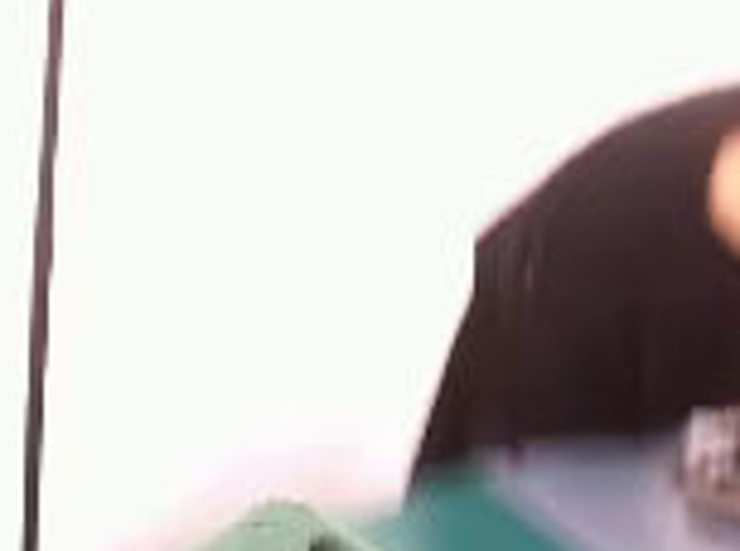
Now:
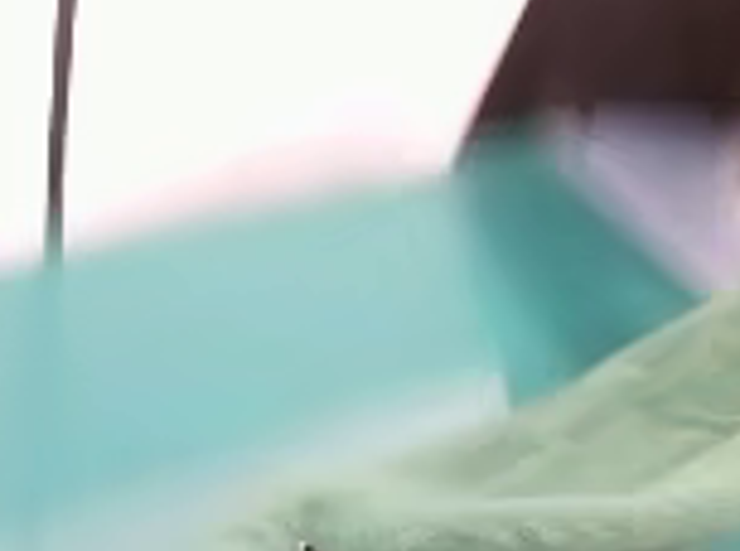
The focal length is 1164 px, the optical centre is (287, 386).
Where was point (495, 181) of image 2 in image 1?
[441, 515]
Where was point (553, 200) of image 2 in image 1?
[498, 529]
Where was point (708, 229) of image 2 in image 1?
[646, 544]
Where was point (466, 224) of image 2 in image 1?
out of view
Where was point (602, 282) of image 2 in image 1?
out of view
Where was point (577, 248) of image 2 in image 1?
out of view
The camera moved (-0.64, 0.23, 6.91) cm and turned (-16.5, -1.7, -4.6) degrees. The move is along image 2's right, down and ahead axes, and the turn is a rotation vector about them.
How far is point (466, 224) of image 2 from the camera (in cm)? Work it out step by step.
In image 1: out of view, so can't triangulate
Depth by eye ≈ 129.4 cm
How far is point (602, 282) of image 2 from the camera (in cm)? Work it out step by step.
In image 1: out of view, so can't triangulate
Depth by eye ≈ 126.3 cm
